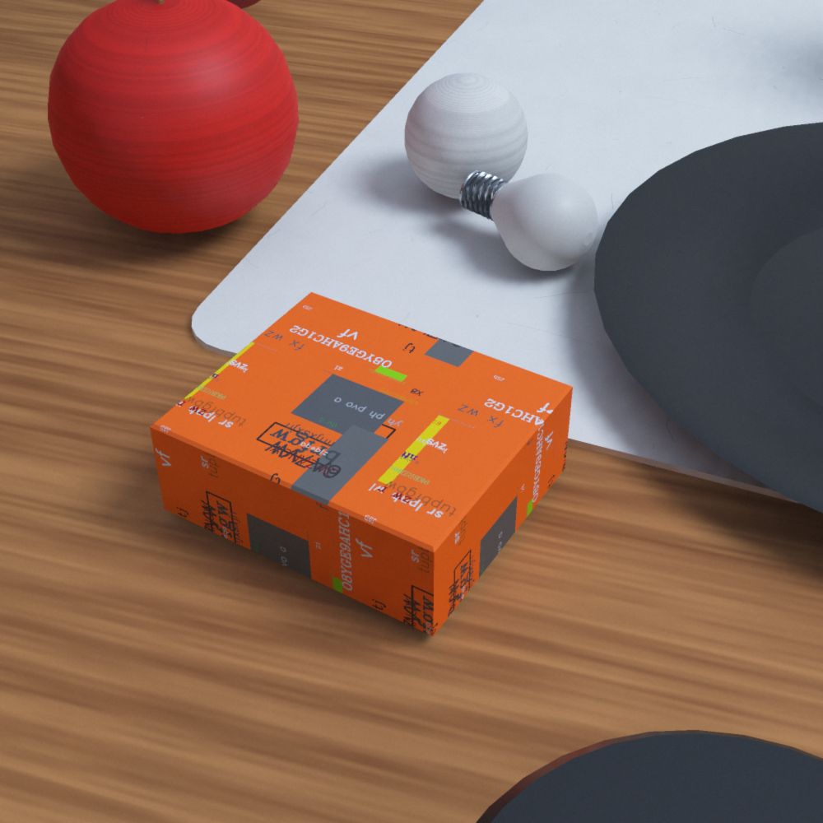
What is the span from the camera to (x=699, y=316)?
1.250ft

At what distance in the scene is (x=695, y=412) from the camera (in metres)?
0.340

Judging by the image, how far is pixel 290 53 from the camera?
1.814 ft

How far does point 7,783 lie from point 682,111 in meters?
0.361

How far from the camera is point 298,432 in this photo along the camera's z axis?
311 mm

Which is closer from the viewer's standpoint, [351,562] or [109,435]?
[351,562]

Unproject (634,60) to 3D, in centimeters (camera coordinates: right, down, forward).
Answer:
(9.4, -14.8, 54.1)

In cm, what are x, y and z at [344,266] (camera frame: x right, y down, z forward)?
(-2.2, -4.8, 42.1)

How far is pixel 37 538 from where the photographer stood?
328mm

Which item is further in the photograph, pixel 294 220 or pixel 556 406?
pixel 294 220

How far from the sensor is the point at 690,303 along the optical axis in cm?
38.6

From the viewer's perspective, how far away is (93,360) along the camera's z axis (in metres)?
0.386

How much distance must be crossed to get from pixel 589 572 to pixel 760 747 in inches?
6.77

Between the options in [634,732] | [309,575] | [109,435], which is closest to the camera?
[634,732]

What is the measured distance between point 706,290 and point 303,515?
16.1 centimetres

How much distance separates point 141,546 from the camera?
1.070ft

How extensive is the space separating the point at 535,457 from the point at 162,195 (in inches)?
6.14

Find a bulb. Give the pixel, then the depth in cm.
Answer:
[536, 216], 39.8 cm
